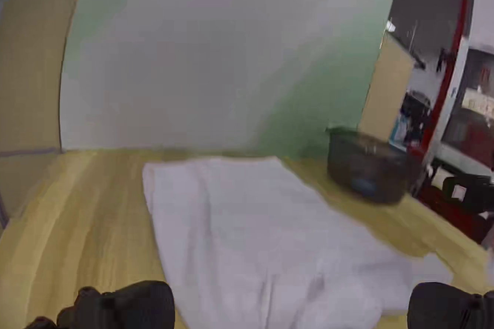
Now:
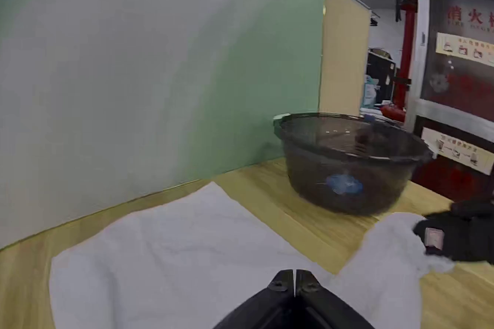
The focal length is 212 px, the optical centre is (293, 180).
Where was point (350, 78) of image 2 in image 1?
[387, 112]
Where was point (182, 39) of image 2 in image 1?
[280, 56]
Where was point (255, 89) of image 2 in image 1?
[317, 103]
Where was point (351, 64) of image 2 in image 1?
[390, 100]
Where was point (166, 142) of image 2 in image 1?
[251, 121]
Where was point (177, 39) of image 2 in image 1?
[277, 55]
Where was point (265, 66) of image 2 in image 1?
[328, 90]
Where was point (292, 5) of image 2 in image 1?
[356, 49]
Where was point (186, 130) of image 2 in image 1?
[266, 117]
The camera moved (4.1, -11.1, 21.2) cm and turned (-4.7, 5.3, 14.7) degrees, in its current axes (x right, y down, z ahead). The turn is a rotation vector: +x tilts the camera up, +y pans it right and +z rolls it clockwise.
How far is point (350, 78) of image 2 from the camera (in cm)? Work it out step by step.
In image 1: (387, 112)
Lens distortion: too large to triangulate
Depth ≈ 85.0 cm
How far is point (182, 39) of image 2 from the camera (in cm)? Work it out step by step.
In image 1: (280, 56)
Lens distortion: too large to triangulate
Depth ≈ 35.6 cm
